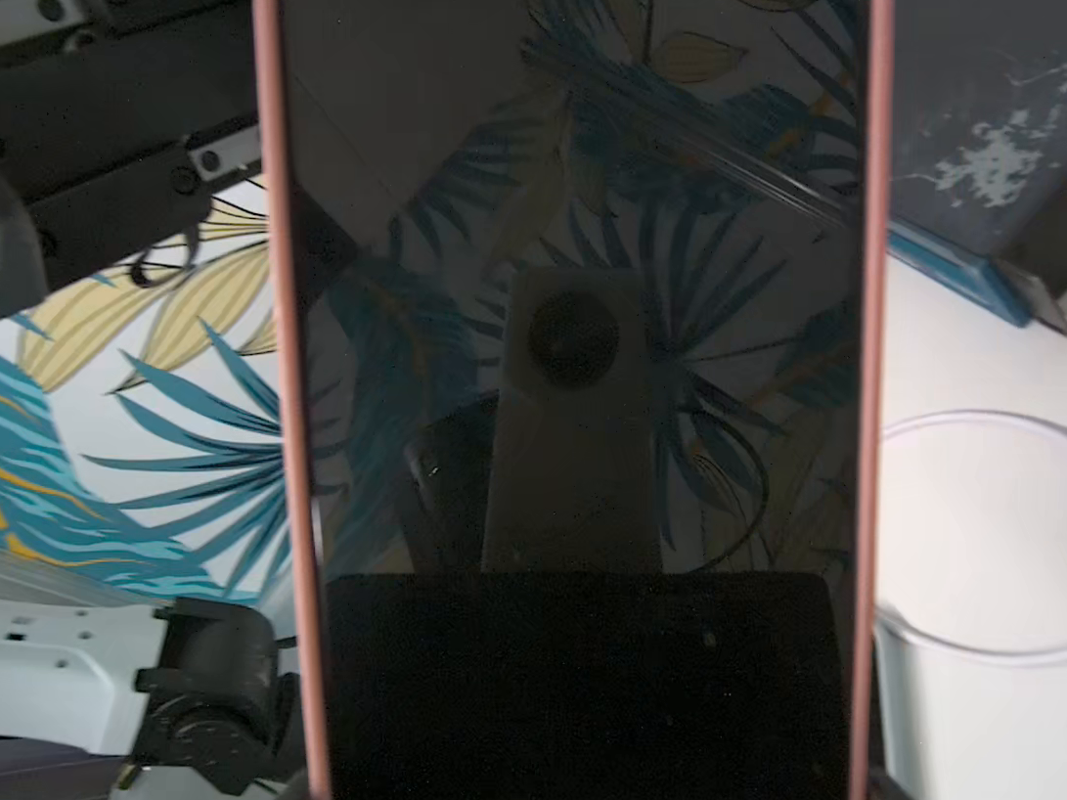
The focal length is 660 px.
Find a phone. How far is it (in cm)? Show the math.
Location: (576, 74)
Edge pixels: (284, 442), (874, 442)
Size in the image = 874 − 284 = 590 px
Actual size ≈ 7.3 cm
Distance = focal length × actual size / size in the image = 660 × 7.3 / 590 = 8.2 cm
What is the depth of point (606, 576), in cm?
8.4
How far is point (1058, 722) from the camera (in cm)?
19.7
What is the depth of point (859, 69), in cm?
7.7
